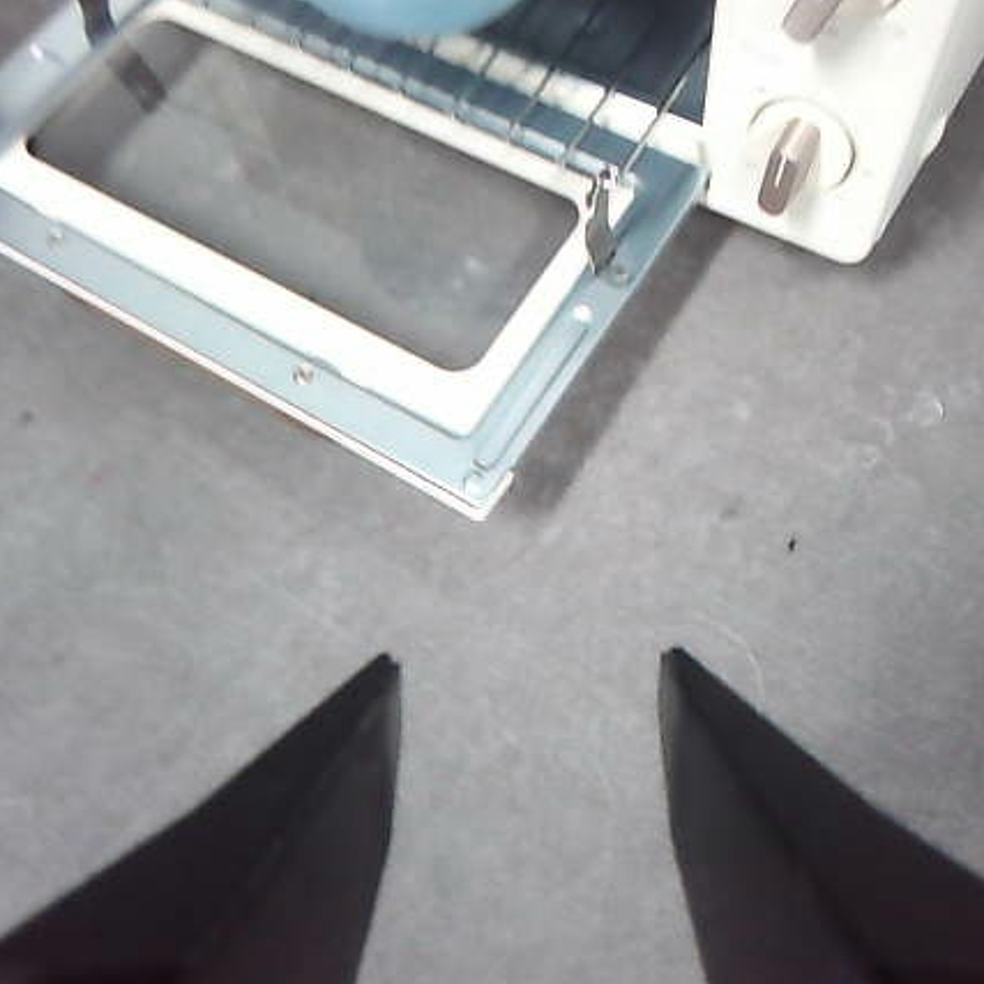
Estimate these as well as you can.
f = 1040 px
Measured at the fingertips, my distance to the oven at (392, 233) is 34.9 cm.
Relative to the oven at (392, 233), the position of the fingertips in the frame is lower.
